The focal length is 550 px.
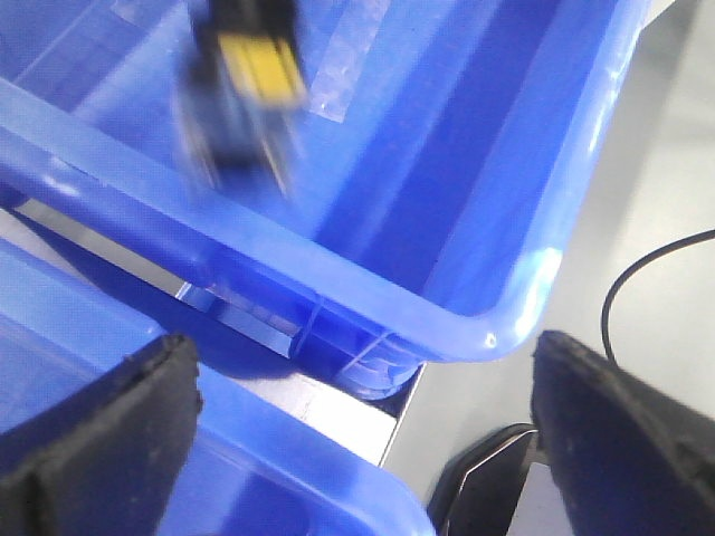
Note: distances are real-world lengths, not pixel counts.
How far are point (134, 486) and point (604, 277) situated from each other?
3.953ft

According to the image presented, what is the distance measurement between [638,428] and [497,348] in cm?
10.7

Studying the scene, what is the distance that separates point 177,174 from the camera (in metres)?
0.202

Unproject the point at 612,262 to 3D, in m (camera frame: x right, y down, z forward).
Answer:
(0.540, 0.037, 1.177)

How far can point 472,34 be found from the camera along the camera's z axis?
47.6 cm

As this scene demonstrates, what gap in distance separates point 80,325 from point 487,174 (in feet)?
0.943

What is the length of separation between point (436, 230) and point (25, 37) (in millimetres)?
313

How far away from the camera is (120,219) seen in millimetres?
206

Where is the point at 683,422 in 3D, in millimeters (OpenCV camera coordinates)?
(46, 25, 78)

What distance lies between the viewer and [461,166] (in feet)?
1.366

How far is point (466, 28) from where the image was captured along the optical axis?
0.478 meters

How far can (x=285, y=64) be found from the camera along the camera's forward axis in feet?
0.635

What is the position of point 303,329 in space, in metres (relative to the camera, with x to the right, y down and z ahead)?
(-0.027, 0.041, 0.265)

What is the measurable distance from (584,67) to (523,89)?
0.186 meters

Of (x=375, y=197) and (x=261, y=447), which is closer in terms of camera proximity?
(x=261, y=447)

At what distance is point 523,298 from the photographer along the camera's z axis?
192mm

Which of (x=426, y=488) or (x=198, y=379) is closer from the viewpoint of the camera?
(x=198, y=379)

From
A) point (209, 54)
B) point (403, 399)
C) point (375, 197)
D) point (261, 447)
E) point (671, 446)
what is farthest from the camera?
point (375, 197)

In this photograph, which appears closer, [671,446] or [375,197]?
[671,446]

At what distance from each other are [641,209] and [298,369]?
44.70 inches

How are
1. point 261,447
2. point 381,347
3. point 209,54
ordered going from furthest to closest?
point 381,347, point 209,54, point 261,447

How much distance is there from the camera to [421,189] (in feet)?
1.325

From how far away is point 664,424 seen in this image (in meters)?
0.078
